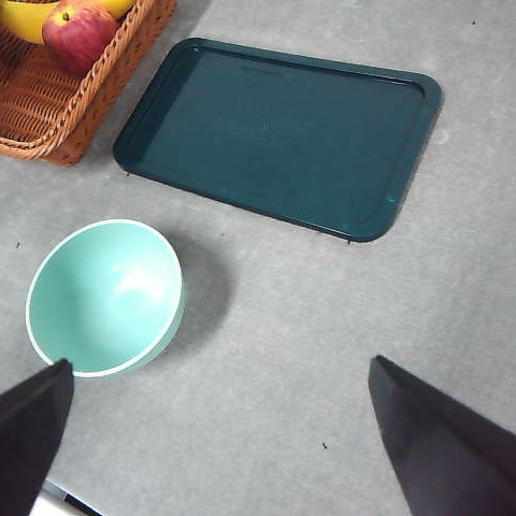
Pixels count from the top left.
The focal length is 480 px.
Could you check whether the bowl at <106, 296> is right or left of the gripper in this image?
left
Quick question: up or down in the image to get the gripper closer to the dark teal tray at <310, 142>?
up
The dark teal tray at <310, 142> is where the bowl at <106, 296> has to end up. Which way does it move, left or right?
right
Vertical direction only, in the image: which way is the dark teal tray at <310, 142> from the bowl at <106, 296>, up or down?
up
Suppose the gripper extends 600 mm forward. Do the fingertips end up beyond the point level with the bowl at <106, 296>? (Y/N)
Y
Assess: does a 100 mm forward motion of the gripper leave the fingertips short of the dark teal tray at <310, 142>? (Y/N)
Y
